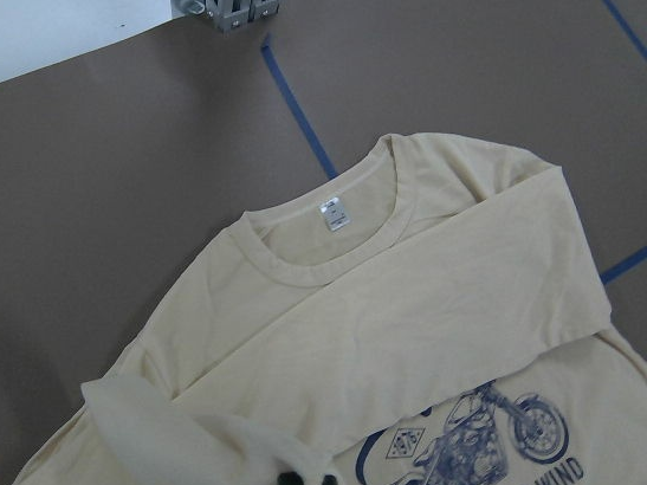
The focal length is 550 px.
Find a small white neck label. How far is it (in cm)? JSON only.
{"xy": [332, 208], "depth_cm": 49.5}
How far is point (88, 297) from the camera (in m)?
0.442
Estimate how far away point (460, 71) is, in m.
0.565
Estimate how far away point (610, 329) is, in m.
0.498
